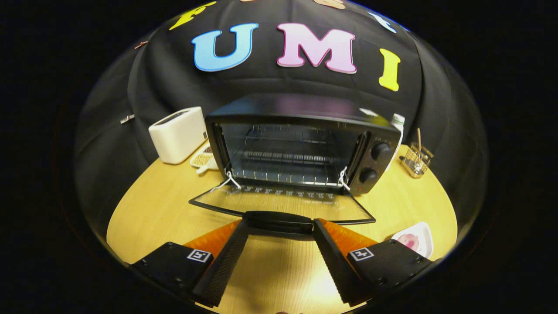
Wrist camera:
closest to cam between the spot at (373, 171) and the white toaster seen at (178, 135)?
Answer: The spot at (373, 171)
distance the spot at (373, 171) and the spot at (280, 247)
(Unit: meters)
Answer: 0.232 m
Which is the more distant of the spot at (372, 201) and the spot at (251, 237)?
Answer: The spot at (372, 201)
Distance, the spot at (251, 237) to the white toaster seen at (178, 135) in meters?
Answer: 0.369 m
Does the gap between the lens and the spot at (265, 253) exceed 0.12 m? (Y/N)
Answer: Y
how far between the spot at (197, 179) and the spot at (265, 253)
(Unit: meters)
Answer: 0.268 m
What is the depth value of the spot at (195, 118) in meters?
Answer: 0.391 m
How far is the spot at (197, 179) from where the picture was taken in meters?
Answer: 0.329 m
